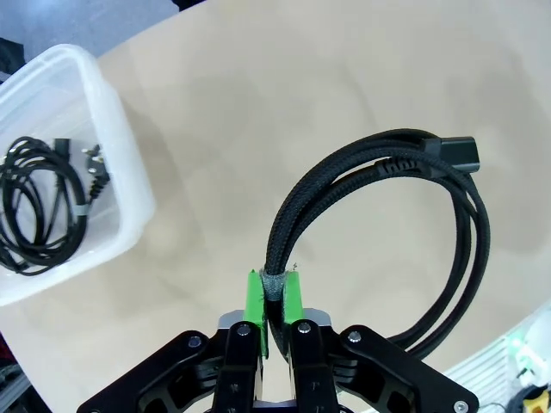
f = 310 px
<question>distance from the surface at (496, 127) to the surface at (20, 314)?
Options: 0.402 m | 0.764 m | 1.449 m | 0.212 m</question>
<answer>0.764 m</answer>
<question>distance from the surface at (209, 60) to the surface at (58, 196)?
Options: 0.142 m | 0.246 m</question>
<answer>0.246 m</answer>
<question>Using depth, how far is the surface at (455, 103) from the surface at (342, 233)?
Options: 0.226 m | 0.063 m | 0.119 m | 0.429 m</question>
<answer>0.226 m</answer>
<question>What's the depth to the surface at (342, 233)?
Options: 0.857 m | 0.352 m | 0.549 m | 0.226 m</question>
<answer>0.352 m</answer>
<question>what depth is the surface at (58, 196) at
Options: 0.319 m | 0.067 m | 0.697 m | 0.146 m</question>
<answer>0.319 m</answer>
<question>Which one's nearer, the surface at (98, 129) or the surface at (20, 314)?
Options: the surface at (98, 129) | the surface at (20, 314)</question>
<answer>the surface at (98, 129)</answer>
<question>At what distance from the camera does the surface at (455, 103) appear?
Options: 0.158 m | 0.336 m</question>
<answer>0.336 m</answer>
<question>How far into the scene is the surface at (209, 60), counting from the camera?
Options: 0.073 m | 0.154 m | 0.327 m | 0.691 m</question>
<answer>0.327 m</answer>
